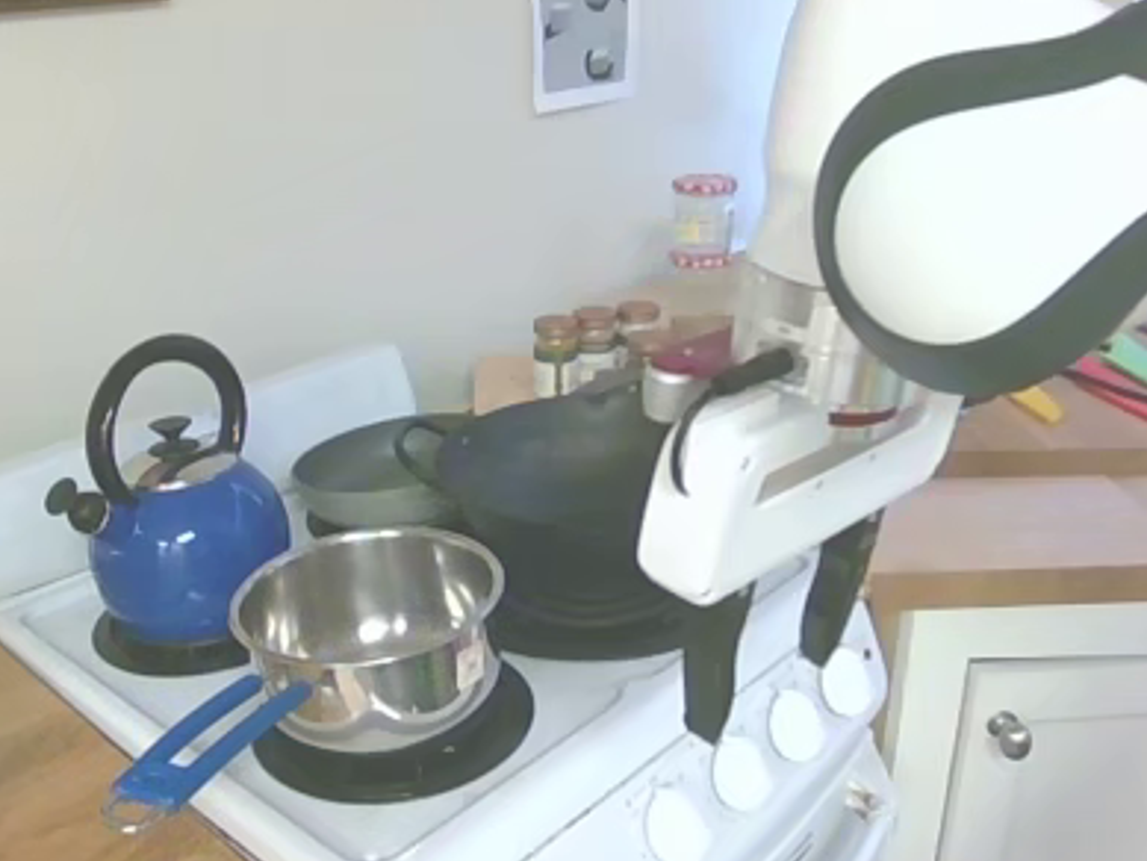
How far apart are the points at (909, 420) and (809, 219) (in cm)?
13.9
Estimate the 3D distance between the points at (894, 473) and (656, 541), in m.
0.15
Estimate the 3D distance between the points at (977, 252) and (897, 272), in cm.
2.4
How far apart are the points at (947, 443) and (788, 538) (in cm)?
13.0
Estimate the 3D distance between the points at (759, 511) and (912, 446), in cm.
12.2
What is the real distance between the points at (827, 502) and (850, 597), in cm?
9.5
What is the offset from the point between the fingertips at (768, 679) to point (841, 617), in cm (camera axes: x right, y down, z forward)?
3.9, -3.1, 0.4
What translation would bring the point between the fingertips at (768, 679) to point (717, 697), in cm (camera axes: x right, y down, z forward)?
-3.5, 0.1, -3.9
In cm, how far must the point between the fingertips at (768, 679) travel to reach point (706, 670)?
5.9
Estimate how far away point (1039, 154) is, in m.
0.31
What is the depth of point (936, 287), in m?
0.33
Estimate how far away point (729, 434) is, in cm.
45.1
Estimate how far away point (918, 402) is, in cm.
54.1
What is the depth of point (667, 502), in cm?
47.0
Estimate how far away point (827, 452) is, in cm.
50.1
